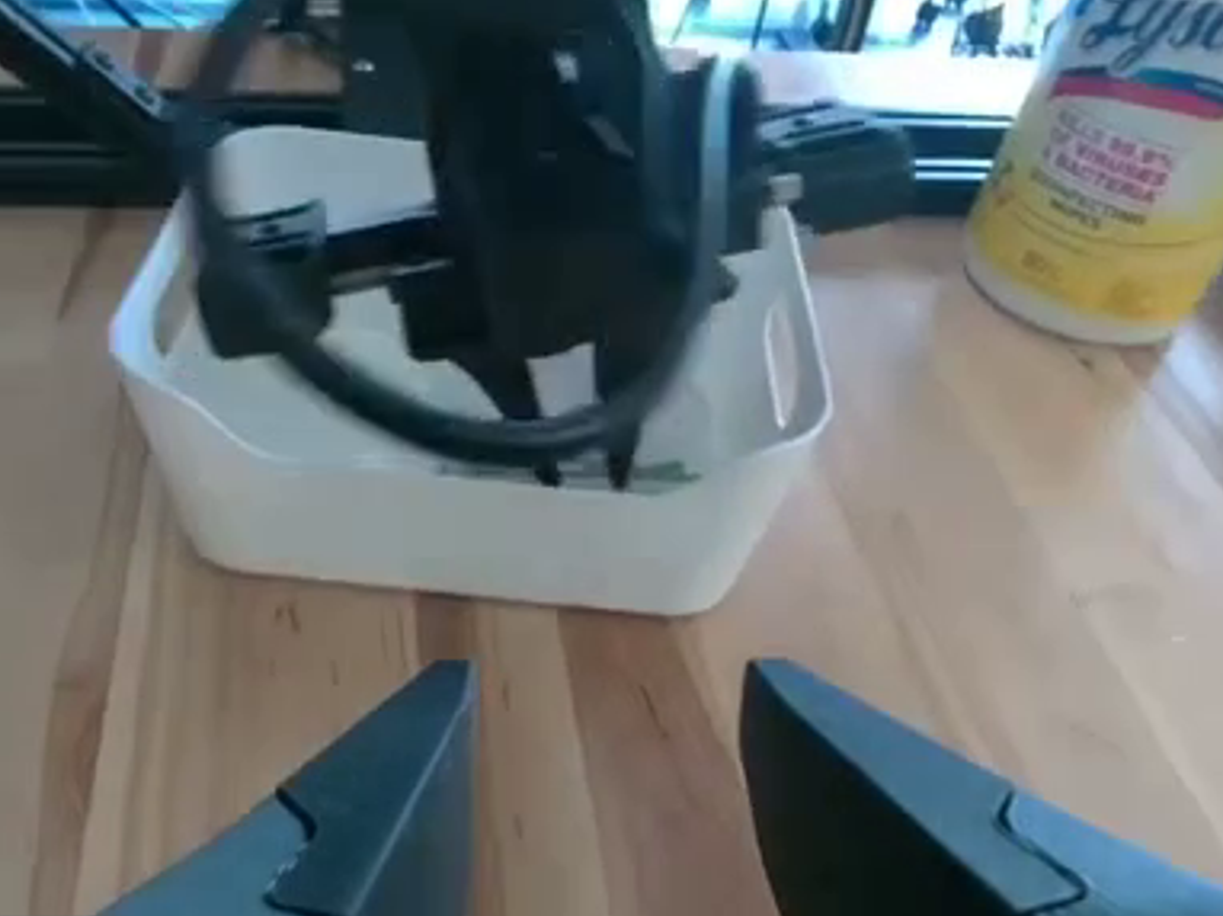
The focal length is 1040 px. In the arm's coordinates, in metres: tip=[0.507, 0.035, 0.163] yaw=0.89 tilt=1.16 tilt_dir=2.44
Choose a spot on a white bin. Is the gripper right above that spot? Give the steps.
White bin: pixel (308, 501)
Spot straight below the gripper: below the image
Offset right in the image ≈ -0.066 m
Offset up in the image ≈ 0.147 m
Image right, in the arm's axes = (cos(yaw), sin(yaw)) = (cos(0.89), sin(0.89)) = (0.629, 0.777)
Image up, in the arm's axes = (-sin(yaw), cos(yaw)) = (-0.777, 0.629)
Move = offset right × image right + offset up × image up = -0.066 × (0.629, 0.777) + 0.147 × (-0.777, 0.629) = (-0.156, 0.041) m
Goal = tip + move = (0.507, 0.035) + (-0.156, 0.041) = (0.351, 0.076) m
Length of the move = √((-0.156)² + 0.041²) = 0.161 m
Lined up (within 0.02 m)? 0.161 ≥ 0.02, so no
